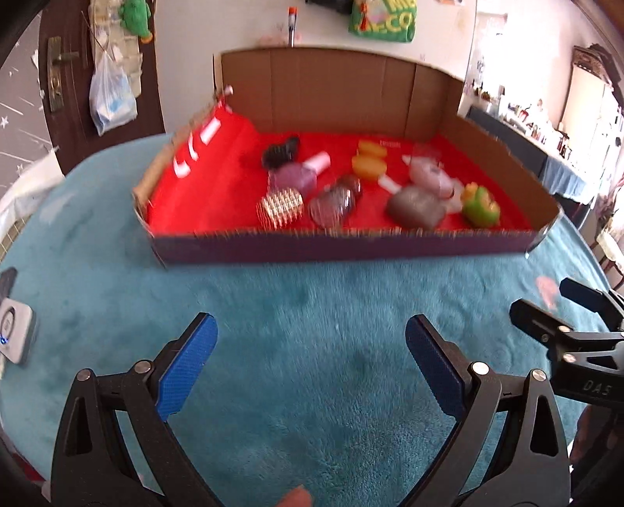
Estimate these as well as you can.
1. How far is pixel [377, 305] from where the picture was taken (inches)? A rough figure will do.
6
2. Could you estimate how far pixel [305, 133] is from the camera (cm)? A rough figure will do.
33
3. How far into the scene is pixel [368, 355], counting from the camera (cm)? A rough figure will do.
12
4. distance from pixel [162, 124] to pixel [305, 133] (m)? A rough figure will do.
1.20
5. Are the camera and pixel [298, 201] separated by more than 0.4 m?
no
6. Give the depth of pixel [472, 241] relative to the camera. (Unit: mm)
147
